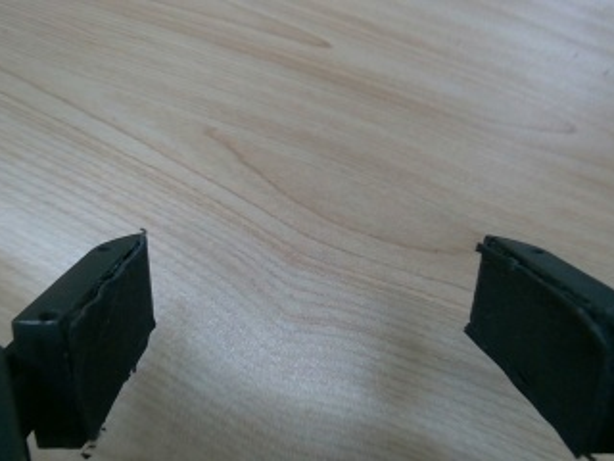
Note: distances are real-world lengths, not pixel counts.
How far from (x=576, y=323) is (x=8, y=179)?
15.2 centimetres

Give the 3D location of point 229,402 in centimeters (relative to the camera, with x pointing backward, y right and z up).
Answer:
(-10.8, -2.1, -4.5)

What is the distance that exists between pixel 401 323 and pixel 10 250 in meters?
0.117

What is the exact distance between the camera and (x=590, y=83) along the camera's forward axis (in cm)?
17.7

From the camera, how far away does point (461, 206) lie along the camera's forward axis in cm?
14.4

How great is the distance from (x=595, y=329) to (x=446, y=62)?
0.135 m

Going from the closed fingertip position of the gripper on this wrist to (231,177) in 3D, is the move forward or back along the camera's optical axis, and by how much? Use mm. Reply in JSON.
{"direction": "forward", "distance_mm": 24}

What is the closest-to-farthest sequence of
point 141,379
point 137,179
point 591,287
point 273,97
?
point 591,287 → point 141,379 → point 137,179 → point 273,97

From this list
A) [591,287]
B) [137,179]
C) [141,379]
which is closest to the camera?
[591,287]

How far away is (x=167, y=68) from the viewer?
152 millimetres

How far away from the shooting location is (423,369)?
0.119 m

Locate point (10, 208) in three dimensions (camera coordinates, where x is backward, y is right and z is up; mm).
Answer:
(-121, -91, 7)

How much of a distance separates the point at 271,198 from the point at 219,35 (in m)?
0.076

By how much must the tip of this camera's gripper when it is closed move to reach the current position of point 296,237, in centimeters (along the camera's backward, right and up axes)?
(-1.8, -0.4, 0.4)

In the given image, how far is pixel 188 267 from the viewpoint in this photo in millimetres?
122

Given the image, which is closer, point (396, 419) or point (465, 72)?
point (396, 419)

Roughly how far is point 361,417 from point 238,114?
0.345 feet

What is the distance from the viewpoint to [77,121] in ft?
0.451

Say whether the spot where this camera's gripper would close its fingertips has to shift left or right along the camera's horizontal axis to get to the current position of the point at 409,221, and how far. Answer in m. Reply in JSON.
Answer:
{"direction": "right", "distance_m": 0.033}

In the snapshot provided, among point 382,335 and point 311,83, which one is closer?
point 382,335

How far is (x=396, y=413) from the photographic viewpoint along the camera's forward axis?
0.371ft

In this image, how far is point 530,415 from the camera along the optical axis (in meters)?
0.118

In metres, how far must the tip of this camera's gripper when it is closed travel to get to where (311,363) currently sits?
0.030

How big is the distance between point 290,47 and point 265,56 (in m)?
0.011

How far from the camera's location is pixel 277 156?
5.60 inches

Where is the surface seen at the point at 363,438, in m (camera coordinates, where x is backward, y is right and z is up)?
(-0.109, 0.015, -0.054)

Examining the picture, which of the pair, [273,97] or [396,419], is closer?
[396,419]
